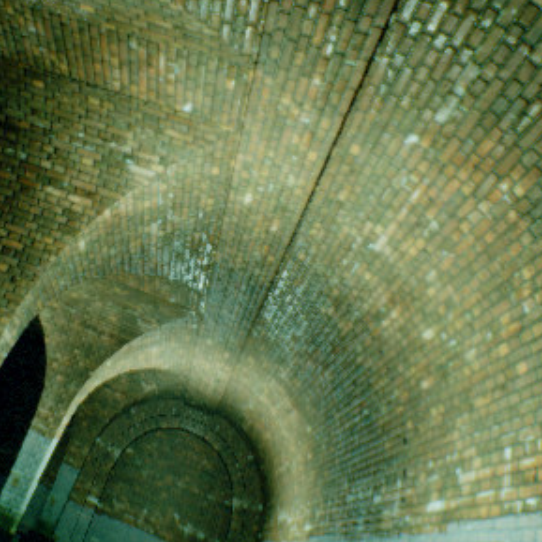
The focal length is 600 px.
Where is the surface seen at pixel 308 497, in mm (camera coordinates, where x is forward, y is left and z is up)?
(10751, -499, -3752)

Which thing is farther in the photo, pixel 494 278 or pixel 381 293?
pixel 381 293

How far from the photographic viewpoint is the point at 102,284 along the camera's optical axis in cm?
1021

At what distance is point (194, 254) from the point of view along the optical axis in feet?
26.6

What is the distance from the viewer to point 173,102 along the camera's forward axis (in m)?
5.54

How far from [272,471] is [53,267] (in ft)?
29.5

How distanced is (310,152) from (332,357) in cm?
379

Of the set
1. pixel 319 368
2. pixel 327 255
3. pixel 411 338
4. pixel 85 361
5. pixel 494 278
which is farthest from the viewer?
pixel 85 361

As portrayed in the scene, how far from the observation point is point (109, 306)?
1057cm

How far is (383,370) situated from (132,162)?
3.69 metres

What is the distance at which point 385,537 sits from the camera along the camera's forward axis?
22.4 feet

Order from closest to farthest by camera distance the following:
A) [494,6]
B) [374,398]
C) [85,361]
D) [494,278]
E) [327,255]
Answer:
[494,6] < [494,278] < [327,255] < [374,398] < [85,361]

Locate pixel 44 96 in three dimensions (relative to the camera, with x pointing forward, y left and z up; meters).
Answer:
(5.82, 2.38, 1.82)

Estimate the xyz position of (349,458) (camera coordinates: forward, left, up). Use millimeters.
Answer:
(8720, -954, -2489)

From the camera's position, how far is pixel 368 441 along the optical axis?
8.02 metres

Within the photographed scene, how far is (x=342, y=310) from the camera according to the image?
7633 mm

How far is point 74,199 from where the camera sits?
6.39 metres

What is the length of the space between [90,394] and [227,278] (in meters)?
8.24

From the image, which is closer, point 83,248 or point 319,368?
point 83,248

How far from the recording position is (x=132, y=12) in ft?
14.9

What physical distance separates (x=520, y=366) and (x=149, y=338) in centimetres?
745

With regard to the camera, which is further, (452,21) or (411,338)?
(411,338)

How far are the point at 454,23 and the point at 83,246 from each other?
4552 millimetres
